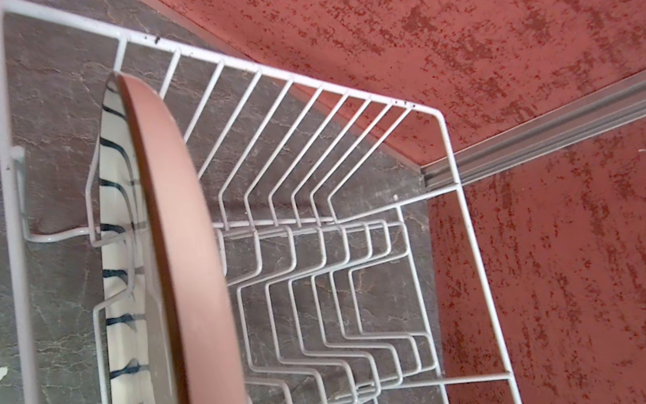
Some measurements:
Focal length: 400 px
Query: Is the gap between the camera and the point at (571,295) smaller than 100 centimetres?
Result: Yes
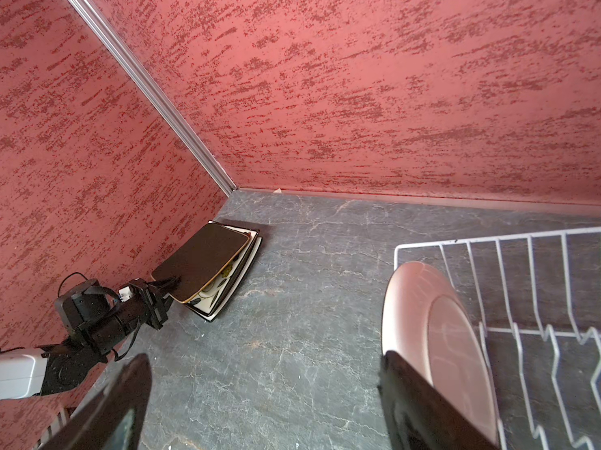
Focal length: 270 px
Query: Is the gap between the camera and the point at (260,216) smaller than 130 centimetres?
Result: Yes
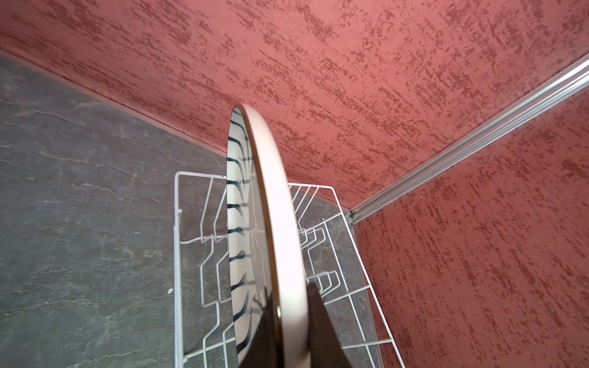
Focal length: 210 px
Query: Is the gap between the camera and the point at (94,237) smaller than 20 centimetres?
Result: No
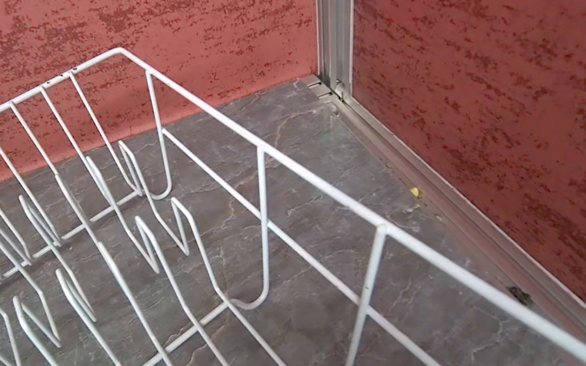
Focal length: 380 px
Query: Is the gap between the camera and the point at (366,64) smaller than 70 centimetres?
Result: Yes
